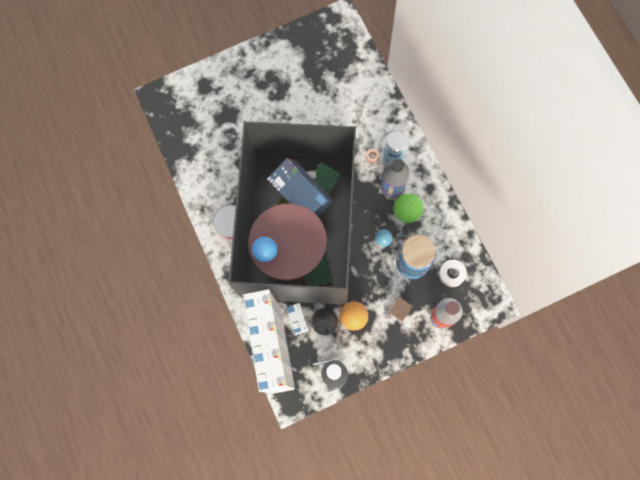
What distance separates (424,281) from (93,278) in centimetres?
149.4

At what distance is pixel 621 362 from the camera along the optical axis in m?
2.508

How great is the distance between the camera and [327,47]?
72.51 inches

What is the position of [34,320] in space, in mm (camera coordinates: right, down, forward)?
(-1100, 310, 2610)

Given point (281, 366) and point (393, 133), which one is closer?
point (281, 366)

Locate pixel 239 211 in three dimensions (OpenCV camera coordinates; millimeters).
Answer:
(-184, -65, 1545)

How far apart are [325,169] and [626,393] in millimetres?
1557

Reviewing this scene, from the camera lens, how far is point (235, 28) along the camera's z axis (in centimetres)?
288.1

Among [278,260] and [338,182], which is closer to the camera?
[278,260]

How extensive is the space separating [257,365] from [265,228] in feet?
1.133

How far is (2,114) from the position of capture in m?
2.819

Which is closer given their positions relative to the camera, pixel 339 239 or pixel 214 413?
pixel 339 239

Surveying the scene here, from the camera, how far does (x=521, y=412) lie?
247.6 cm

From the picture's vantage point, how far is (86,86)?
9.311 feet

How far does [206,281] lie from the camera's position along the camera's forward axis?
2626 millimetres

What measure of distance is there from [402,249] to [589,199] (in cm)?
41.5

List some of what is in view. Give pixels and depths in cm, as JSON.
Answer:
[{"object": "box", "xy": [297, 318], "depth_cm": 163.7}]

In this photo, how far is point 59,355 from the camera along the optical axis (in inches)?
101.40
